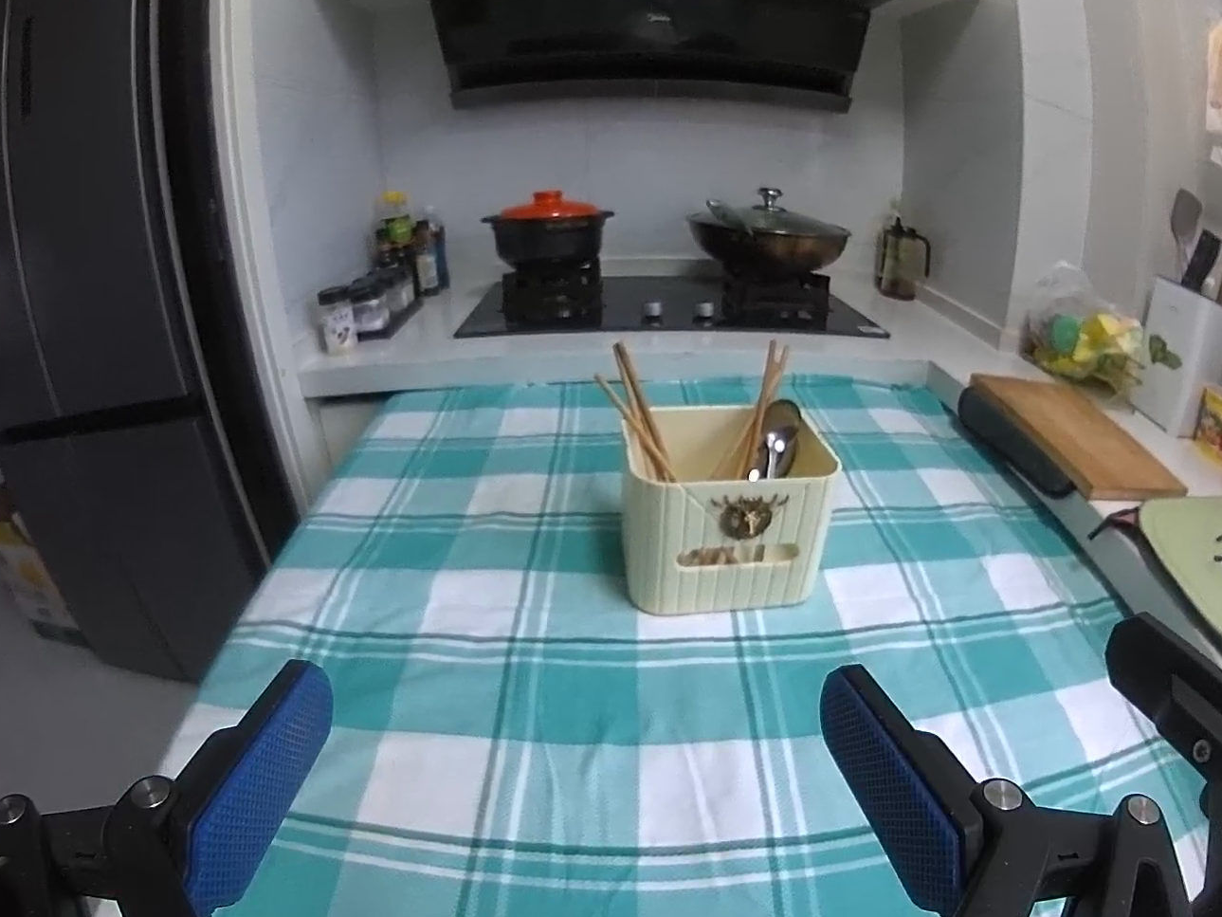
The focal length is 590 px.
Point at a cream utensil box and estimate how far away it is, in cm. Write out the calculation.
Position in the image: (706, 546)
Edges: (622, 510), (830, 510)
Size in pixels = 830 - 622 = 208 px
True size ~ 15.9 cm
Depth = focal length * true size / size in pixels = 590 * 15.9 / 208 = 45.1 cm
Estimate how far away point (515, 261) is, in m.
1.01
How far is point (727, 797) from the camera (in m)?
0.32
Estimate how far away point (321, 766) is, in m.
0.35
